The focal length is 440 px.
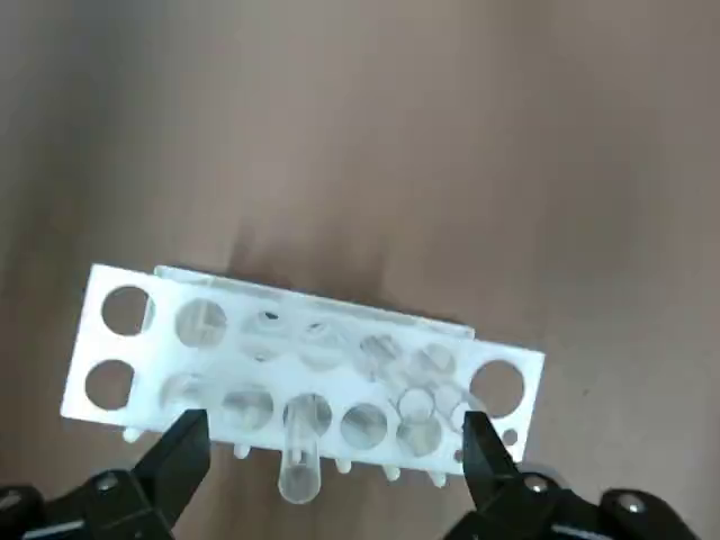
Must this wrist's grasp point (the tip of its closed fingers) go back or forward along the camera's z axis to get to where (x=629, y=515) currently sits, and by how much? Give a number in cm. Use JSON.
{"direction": "back", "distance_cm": 7.1}

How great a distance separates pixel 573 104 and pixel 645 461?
290mm

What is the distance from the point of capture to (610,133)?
0.337 meters

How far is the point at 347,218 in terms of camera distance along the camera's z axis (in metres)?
0.305

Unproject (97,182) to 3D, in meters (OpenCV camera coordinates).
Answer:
(-0.170, -0.060, 0.278)

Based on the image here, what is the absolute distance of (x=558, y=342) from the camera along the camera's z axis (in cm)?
33.4

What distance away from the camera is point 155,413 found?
0.194 meters

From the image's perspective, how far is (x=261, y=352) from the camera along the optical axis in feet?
0.656

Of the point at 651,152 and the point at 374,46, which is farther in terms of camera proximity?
the point at 651,152

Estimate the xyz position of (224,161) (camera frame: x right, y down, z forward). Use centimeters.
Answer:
(-9.2, -7.7, 29.1)

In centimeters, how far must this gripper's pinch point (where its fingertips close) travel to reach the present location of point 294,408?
4.8

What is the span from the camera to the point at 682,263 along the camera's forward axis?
35.0 centimetres

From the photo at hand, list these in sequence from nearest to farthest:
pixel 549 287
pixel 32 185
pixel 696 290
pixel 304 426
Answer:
pixel 304 426 < pixel 32 185 < pixel 549 287 < pixel 696 290

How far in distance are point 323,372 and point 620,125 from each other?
1.002 ft

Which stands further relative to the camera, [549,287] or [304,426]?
[549,287]

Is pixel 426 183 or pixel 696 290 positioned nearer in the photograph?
pixel 426 183

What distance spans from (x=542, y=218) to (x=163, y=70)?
0.937ft

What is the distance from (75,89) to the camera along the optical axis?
10.84 inches

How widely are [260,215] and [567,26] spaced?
0.272 meters

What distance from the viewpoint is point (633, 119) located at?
340 mm

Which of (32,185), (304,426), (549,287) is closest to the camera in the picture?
(304,426)

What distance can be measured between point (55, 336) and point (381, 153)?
0.809 ft

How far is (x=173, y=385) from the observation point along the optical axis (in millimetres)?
195

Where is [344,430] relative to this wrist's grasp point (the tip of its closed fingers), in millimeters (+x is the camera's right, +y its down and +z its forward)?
(0, 23, 51)

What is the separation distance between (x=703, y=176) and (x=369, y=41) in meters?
0.289

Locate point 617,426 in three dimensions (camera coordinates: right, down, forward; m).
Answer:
(0.203, 0.120, 0.344)

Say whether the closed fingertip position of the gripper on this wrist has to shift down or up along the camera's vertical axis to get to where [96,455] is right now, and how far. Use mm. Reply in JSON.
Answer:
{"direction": "down", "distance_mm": 66}
